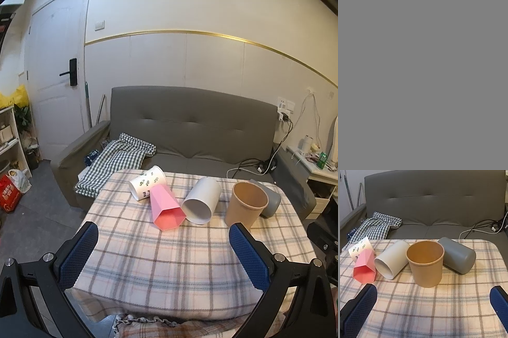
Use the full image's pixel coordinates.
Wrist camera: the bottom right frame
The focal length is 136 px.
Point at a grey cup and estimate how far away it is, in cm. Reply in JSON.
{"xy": [457, 255], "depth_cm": 33.0}
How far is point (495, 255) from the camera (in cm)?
40.3
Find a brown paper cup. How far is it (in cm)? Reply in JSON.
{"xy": [426, 264], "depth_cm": 26.9}
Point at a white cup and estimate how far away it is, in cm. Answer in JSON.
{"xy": [391, 259], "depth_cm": 32.4}
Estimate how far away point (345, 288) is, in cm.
31.6
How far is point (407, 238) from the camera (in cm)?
89.4
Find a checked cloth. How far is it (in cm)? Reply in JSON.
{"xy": [377, 227], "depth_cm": 92.2}
